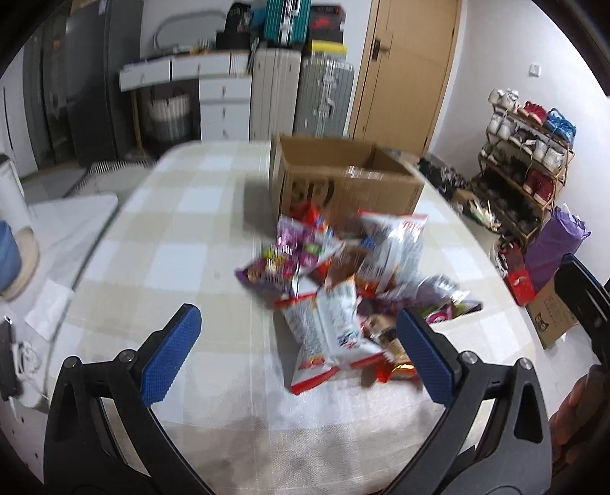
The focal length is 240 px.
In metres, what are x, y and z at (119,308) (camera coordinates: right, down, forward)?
(-0.224, 0.084, 0.223)

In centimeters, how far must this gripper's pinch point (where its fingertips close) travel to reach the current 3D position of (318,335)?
8.1

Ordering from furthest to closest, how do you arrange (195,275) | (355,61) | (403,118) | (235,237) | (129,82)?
(403,118) → (355,61) → (129,82) → (235,237) → (195,275)

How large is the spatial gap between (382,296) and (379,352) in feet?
0.227

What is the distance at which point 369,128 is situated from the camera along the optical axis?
2396mm

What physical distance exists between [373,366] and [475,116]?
2.821m

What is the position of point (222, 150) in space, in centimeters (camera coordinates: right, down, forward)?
(-21.0, -25.3, 59.3)

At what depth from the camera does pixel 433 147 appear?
2.589m

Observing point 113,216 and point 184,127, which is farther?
point 184,127

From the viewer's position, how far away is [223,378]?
0.627 ft

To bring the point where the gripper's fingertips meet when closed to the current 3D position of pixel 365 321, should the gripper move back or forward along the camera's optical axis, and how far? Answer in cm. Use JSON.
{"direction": "forward", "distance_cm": 8.6}

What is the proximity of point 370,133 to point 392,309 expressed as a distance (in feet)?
8.817

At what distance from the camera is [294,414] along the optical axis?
173mm

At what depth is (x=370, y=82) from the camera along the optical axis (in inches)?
78.72

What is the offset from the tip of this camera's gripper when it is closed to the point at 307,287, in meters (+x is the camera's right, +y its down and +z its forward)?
(0.012, 0.020, 0.141)

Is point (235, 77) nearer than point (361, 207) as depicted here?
No

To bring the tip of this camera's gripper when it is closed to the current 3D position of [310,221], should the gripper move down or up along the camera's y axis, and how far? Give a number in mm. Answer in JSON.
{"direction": "up", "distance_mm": 58}

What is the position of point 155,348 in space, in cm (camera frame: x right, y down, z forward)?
(-5.2, 4.0, 6.8)

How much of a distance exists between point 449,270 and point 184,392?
411mm

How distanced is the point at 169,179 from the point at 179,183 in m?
0.039

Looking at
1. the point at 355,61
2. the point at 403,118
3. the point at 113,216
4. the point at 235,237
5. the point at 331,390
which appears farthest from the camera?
the point at 403,118

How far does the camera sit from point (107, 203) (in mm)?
554

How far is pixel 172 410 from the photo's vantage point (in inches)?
6.10

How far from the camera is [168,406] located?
0.156m

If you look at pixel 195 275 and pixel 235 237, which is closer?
pixel 195 275

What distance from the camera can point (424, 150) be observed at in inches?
103.71

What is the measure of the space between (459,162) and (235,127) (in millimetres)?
2383
